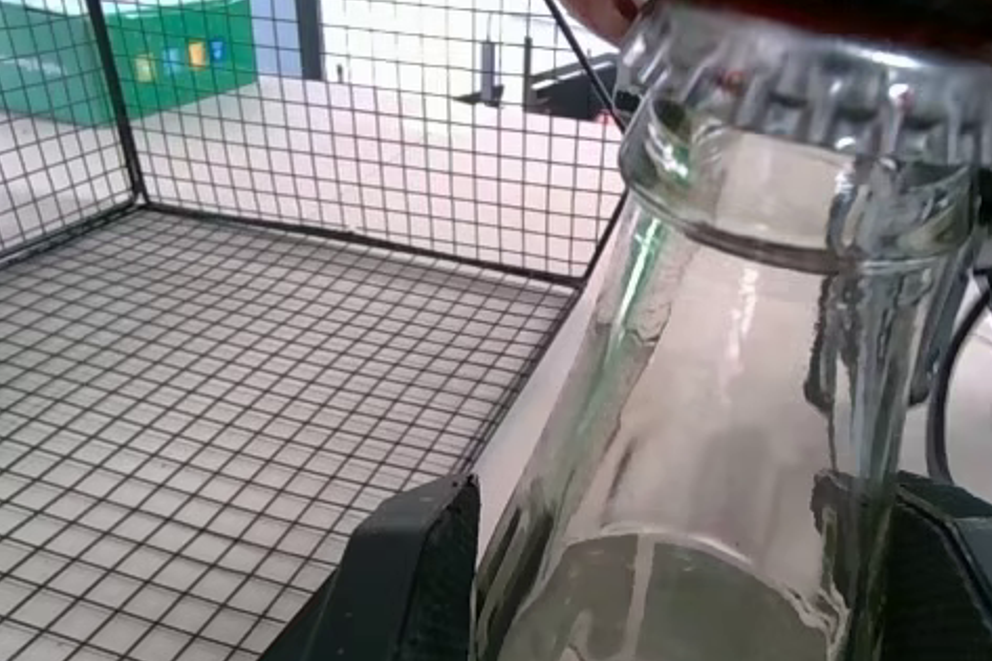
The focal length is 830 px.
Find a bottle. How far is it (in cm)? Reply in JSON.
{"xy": [823, 231], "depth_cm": 7.5}
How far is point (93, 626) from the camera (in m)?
0.226
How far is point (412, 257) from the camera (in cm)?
44.3
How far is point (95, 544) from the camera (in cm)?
25.1
